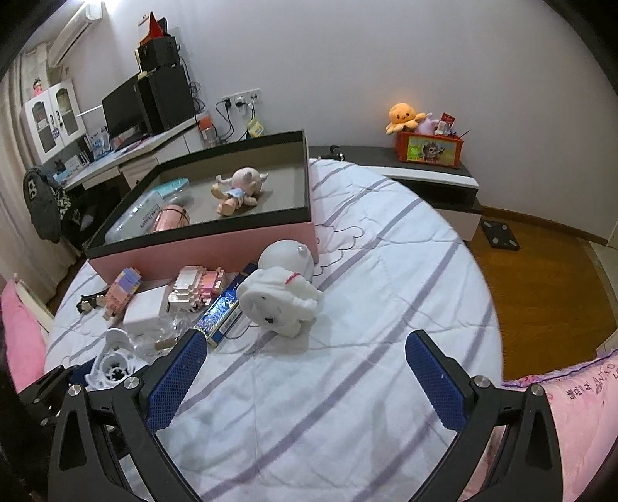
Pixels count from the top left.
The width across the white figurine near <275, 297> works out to 5 centimeters.
